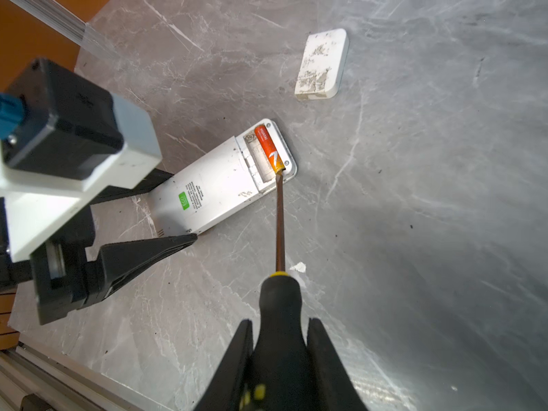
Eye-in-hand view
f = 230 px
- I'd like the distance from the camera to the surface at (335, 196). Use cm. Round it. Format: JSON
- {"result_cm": 17}
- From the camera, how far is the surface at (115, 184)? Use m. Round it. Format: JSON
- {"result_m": 0.11}
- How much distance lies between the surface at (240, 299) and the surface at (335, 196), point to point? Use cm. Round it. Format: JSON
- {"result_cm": 11}
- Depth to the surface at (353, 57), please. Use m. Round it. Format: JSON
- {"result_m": 0.19}
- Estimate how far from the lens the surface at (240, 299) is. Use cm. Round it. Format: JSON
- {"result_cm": 20}
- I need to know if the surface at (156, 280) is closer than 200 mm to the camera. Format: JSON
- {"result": false}
